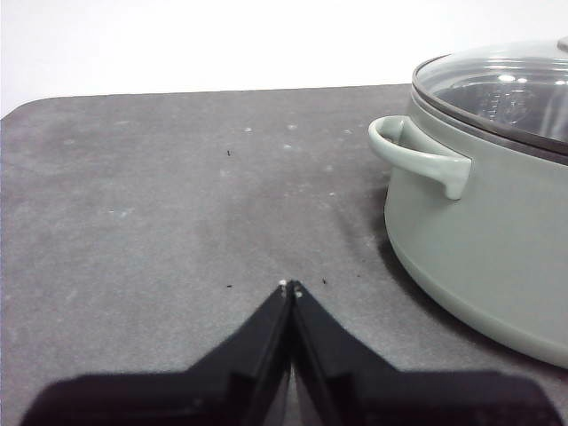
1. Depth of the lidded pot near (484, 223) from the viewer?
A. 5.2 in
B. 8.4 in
B
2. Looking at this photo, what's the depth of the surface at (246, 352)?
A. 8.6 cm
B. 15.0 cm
A
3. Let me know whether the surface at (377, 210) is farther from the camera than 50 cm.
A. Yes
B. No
B
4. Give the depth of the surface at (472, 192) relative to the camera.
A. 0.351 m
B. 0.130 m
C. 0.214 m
C
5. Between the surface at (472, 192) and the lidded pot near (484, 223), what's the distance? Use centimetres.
1.8 cm
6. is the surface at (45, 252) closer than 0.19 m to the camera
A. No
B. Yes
A
